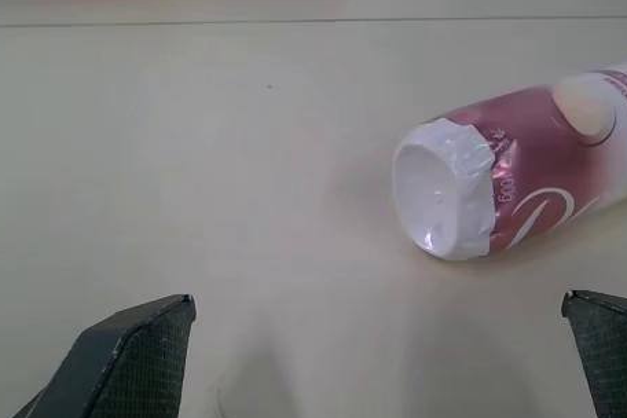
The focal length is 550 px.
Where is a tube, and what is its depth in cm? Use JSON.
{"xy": [568, 143], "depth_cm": 14.1}
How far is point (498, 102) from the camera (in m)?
0.144
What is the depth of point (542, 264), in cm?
15.2
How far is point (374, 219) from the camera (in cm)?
16.7
